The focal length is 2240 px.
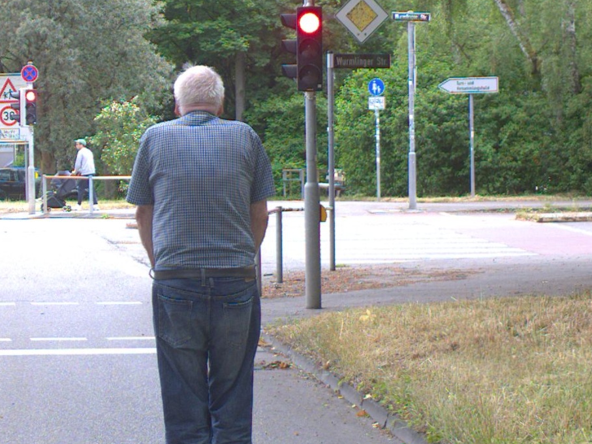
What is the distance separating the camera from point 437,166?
55.9 meters

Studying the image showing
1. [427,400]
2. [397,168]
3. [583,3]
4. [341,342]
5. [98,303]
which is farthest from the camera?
[397,168]

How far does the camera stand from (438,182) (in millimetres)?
56607

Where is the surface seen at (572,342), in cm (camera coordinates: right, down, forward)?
(179, 77, 1458)

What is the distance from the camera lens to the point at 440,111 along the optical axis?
5486cm

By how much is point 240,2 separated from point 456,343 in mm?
56727

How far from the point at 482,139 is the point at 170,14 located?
1183 cm

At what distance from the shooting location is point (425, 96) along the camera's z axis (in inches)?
2239

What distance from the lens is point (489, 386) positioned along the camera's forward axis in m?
13.2

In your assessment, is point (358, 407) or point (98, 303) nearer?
point (358, 407)

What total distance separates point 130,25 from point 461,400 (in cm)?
5066

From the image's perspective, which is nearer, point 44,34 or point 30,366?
point 30,366

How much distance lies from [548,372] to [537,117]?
41983mm

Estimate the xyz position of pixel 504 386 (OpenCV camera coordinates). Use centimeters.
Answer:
(120, 94, 1293)

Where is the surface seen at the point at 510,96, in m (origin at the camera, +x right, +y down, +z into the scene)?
(5.31, -3.08, 55.74)

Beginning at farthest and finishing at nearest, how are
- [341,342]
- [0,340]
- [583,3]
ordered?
[583,3]
[0,340]
[341,342]

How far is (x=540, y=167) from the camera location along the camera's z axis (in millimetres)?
55809

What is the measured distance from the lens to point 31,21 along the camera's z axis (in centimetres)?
6138

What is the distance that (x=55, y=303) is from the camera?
24764 millimetres

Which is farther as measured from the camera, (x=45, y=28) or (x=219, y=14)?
(x=219, y=14)

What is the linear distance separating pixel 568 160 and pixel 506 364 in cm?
4149

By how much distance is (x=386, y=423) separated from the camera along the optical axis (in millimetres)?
13890

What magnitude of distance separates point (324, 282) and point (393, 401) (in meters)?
13.9
